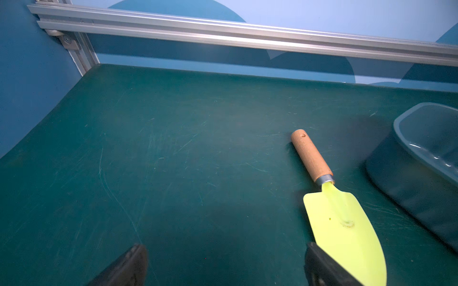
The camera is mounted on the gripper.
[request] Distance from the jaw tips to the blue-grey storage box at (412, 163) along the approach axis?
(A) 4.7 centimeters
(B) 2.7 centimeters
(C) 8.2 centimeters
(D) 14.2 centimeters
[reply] C
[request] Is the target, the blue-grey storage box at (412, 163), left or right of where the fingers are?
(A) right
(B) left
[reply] A
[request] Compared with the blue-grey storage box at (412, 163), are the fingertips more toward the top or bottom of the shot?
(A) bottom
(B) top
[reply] A
